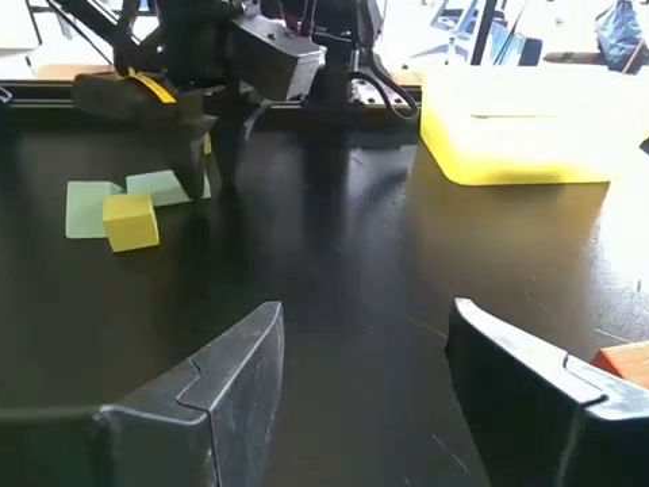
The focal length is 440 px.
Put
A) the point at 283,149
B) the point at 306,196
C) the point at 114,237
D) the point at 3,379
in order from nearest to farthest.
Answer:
the point at 3,379 → the point at 114,237 → the point at 306,196 → the point at 283,149

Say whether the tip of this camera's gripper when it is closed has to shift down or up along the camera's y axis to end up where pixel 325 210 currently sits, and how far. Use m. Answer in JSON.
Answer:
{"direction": "up", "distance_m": 0.046}

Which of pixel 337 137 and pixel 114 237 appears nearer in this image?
pixel 114 237

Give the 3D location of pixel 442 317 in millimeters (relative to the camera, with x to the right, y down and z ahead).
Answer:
(74, 46, 274)

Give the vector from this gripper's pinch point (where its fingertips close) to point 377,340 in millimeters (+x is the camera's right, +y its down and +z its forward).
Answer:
(20, 37, 148)

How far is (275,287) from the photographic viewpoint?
0.937 feet

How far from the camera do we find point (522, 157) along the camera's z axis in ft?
1.253

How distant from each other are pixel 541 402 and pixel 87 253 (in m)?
0.304

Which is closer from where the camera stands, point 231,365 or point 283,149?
point 231,365

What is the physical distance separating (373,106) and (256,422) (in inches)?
17.15

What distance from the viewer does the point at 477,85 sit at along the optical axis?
0.434 metres

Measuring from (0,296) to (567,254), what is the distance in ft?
1.265

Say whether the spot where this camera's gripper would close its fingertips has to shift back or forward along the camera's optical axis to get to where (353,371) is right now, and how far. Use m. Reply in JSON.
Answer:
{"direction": "forward", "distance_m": 0.132}

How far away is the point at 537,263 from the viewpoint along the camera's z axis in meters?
0.319

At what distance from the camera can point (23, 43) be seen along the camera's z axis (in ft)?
9.891

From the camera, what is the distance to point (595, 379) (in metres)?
0.066

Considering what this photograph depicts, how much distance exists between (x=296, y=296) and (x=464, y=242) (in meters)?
0.138

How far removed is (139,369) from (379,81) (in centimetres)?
38.7

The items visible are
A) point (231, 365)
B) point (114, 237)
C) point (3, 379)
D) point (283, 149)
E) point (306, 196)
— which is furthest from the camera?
point (283, 149)

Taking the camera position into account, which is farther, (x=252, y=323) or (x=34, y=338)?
(x=34, y=338)

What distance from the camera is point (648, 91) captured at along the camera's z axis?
369 mm

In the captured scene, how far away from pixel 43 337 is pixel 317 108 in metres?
0.327

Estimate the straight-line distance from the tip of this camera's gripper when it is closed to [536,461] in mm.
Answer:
49

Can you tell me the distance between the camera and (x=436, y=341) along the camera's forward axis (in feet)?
0.849

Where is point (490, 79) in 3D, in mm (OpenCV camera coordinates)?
(165, -164, 438)

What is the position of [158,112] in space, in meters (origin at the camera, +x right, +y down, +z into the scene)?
(-0.098, -0.077, 0.260)

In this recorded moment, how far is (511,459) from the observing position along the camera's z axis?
0.245ft
